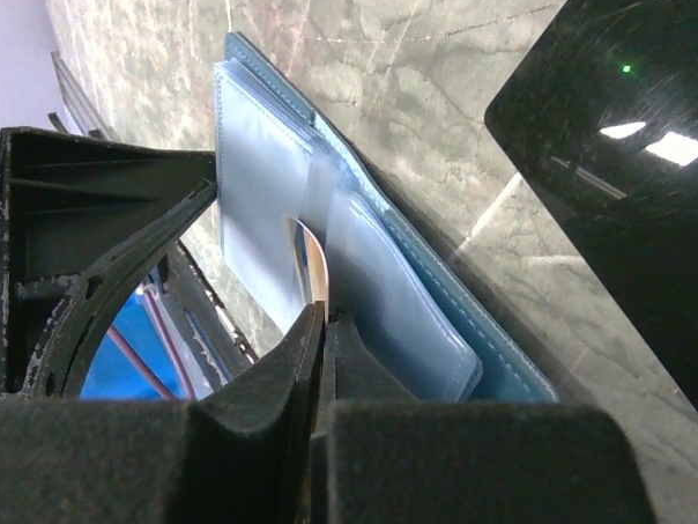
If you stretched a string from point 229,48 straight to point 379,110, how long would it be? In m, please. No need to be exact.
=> My estimate is 0.09 meters.
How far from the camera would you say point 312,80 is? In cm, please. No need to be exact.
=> Approximately 14 centimeters.
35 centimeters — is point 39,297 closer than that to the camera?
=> yes
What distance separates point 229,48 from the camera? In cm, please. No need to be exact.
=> Its depth is about 18 centimeters.
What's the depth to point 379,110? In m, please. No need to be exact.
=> It's about 0.12 meters away.
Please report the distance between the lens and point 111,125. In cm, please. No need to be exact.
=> It's roughly 45 centimeters from the lens.
